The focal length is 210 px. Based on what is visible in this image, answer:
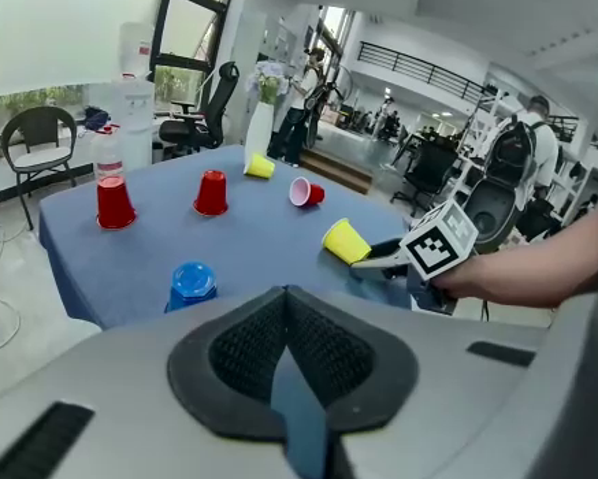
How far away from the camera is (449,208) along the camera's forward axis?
0.812ft

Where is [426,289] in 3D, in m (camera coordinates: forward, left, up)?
(0.282, -0.182, -0.078)

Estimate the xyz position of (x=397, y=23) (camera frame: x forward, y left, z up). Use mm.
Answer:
(3775, -3235, 6224)

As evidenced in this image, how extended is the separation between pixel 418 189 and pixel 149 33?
353.9 cm

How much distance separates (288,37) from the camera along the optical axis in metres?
1.972

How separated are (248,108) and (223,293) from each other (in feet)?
8.758

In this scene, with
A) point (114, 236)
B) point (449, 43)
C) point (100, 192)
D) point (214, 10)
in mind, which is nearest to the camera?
point (100, 192)

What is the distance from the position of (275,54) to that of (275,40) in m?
0.189

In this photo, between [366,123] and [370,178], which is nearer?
[370,178]

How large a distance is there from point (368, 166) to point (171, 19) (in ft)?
11.588

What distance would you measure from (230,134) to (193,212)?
8.317ft

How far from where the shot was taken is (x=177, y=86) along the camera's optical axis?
6.298ft

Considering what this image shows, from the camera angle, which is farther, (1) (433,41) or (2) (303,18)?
(1) (433,41)

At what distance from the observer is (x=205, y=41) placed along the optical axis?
1737 millimetres

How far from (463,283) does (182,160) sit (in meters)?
0.706

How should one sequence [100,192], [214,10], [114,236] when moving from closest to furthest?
[100,192]
[114,236]
[214,10]

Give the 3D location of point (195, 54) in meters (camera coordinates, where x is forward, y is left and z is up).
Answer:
(1.744, 1.334, 2.302)

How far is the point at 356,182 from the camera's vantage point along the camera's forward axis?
288.5 cm

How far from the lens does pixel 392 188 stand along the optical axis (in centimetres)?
332.0

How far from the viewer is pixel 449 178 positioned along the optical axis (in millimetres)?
2570

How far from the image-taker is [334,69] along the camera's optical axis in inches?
182.77

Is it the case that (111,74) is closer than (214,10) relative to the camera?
Yes

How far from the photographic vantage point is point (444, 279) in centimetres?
26.9
